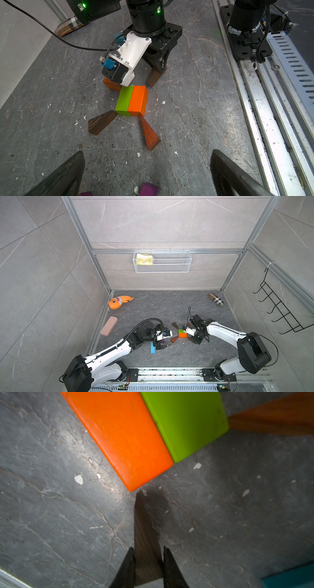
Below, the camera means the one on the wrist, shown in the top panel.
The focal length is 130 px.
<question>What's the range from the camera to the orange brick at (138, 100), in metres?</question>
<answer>Roughly 0.271 metres</answer>
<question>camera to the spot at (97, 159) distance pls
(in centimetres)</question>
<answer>Roughly 26.2 centimetres</answer>
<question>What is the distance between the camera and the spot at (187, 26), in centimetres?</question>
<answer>Roughly 39.0 centimetres</answer>
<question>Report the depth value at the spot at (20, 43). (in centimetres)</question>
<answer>Roughly 44.6 centimetres</answer>
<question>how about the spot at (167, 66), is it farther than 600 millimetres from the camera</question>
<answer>Nope</answer>
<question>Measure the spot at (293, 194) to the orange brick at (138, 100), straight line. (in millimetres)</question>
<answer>Roughly 264 millimetres</answer>
